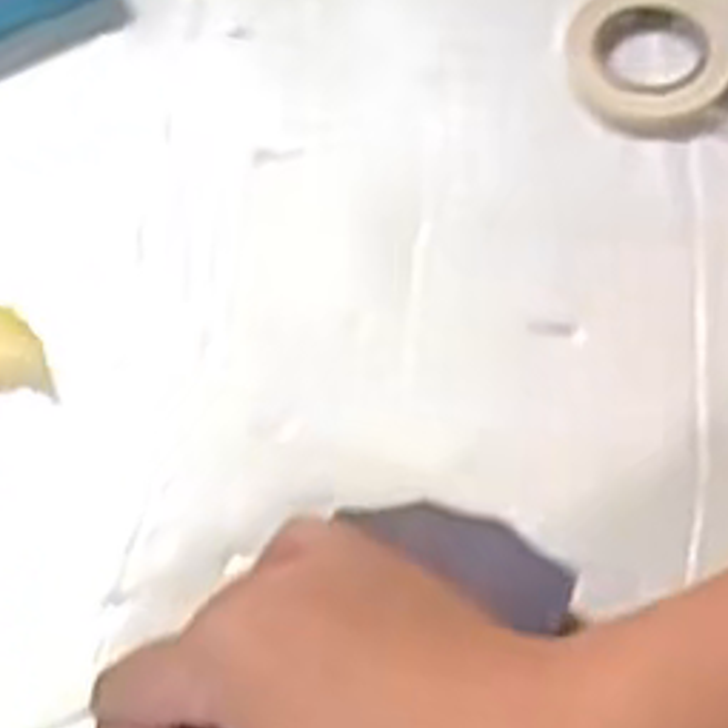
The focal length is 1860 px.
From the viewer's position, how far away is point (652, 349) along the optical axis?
53.2 centimetres

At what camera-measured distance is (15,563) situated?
49.8 cm

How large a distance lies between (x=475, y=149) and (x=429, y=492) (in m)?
0.113

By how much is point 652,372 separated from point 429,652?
153mm

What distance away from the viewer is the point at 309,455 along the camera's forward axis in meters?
0.517

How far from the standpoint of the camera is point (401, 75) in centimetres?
58.0

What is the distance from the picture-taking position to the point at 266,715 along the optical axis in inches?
15.61

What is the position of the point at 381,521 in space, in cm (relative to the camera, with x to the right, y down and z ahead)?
(0.4, 4.1, 48.7)

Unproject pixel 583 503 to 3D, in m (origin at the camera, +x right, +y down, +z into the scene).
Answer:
(0.061, 0.039, 0.515)

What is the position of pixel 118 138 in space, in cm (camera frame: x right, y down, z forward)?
(-7.7, -7.0, 57.9)

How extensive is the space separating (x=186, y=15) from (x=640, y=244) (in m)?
0.163

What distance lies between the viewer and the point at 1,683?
0.481 metres

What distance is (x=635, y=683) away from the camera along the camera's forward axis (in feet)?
1.253

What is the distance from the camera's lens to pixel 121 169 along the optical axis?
1.872ft

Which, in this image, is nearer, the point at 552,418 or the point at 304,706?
the point at 304,706

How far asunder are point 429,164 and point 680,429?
113mm

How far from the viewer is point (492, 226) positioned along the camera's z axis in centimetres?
55.3

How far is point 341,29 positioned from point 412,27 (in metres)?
0.023

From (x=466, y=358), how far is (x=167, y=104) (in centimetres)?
13.0
